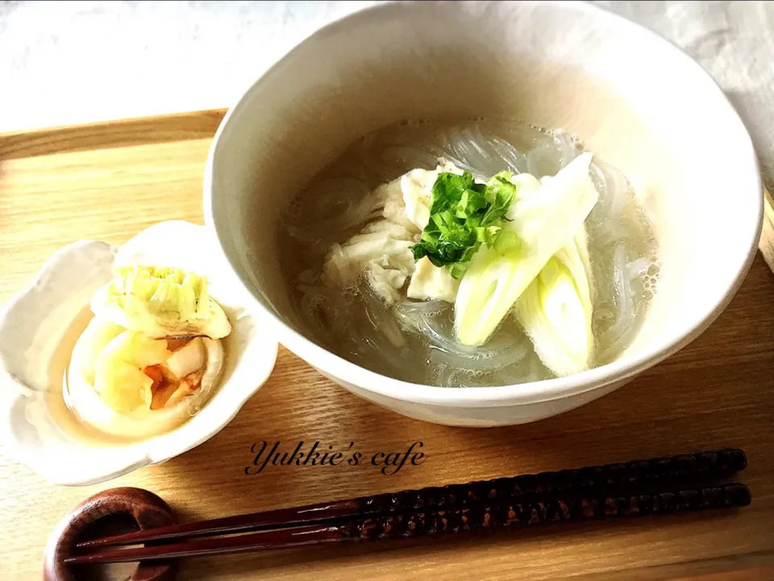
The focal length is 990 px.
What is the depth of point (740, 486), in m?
0.311
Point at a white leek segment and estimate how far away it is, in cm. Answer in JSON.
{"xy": [530, 253], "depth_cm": 34.1}
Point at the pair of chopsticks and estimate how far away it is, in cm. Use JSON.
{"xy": [452, 507], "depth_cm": 31.1}
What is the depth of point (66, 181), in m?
0.406
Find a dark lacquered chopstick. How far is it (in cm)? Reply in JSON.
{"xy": [442, 522], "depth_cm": 30.6}
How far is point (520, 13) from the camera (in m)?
0.365
